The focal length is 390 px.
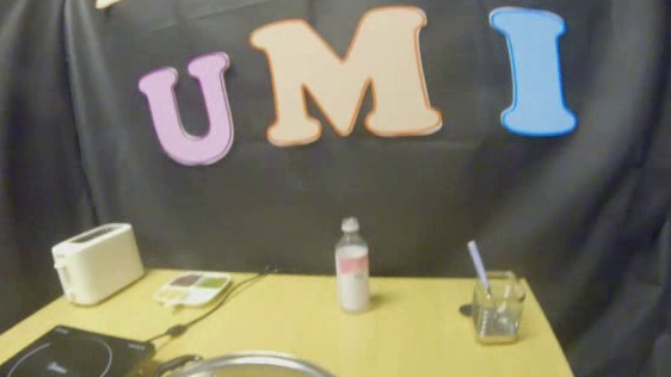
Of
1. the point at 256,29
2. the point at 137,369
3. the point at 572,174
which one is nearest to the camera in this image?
the point at 137,369

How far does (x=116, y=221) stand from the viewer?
1.02 metres

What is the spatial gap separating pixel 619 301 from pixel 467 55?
28.87 inches

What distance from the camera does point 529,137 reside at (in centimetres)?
71.8

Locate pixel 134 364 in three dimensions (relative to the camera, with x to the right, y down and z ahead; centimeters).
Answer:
(-29.9, 28.4, 45.6)

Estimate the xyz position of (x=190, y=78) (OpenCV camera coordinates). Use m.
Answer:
(-0.342, -0.323, 0.869)

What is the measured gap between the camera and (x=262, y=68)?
0.82m

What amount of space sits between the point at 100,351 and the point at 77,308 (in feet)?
1.18

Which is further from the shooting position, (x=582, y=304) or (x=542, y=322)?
(x=582, y=304)

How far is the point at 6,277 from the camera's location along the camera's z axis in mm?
692

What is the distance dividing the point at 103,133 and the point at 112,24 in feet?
1.25

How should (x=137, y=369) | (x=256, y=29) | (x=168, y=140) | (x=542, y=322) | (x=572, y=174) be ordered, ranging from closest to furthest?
(x=137, y=369)
(x=542, y=322)
(x=572, y=174)
(x=256, y=29)
(x=168, y=140)

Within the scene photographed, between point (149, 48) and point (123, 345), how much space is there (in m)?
0.82

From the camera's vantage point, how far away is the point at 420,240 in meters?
0.83

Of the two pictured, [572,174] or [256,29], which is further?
[256,29]

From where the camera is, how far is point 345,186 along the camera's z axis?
84.5 centimetres

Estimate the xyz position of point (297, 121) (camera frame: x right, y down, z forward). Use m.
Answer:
(-0.079, -0.170, 0.832)

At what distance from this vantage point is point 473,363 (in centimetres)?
52.0

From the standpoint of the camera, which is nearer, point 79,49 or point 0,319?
point 0,319

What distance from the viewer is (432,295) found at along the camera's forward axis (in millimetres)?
774

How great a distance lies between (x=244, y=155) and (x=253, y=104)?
0.14 meters

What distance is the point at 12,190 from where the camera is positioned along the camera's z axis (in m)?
0.74

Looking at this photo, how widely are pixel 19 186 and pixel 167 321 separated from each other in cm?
60.5
